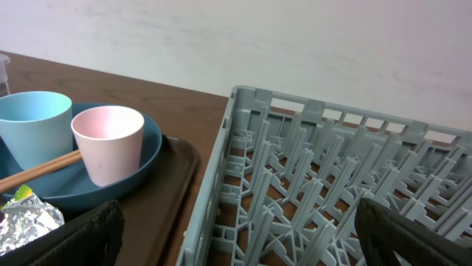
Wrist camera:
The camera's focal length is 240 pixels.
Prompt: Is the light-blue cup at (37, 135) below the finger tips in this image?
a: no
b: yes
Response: a

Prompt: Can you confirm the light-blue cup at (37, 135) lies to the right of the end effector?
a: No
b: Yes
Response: a

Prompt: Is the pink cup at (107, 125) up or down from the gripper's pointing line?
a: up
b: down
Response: b

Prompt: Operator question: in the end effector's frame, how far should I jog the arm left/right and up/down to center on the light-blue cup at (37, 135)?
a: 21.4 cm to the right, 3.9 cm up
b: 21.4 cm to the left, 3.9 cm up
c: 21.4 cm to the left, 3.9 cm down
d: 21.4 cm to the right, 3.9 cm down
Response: c

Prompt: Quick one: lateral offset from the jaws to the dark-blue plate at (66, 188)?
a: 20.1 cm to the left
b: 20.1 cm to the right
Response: a

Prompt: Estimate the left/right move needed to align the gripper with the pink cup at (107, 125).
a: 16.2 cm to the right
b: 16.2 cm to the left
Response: b

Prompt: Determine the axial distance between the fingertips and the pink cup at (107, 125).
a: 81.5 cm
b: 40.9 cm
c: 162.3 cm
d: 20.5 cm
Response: d

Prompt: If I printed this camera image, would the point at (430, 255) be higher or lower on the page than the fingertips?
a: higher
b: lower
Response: b

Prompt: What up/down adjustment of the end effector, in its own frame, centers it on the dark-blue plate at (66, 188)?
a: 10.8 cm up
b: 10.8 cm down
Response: b

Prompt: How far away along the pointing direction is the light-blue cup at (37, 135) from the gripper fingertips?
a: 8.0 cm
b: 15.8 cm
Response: b

